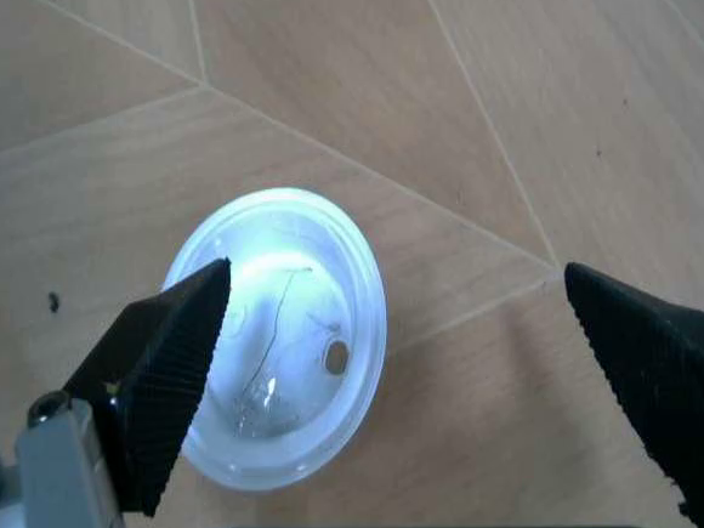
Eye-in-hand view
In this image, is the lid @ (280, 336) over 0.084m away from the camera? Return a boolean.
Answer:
true
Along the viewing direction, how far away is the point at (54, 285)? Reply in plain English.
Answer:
The distance between the lens and the point at (54, 285) is 18.8cm.
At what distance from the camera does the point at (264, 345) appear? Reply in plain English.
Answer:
The camera is separated from the point at (264, 345) by 16.4cm.
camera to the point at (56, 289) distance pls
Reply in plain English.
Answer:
Along the camera's viewing axis, the point at (56, 289) is 18.7cm out.
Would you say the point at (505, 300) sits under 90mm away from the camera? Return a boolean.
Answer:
false
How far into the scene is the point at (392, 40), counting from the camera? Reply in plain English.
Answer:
The distance between the lens and the point at (392, 40) is 23.5cm.
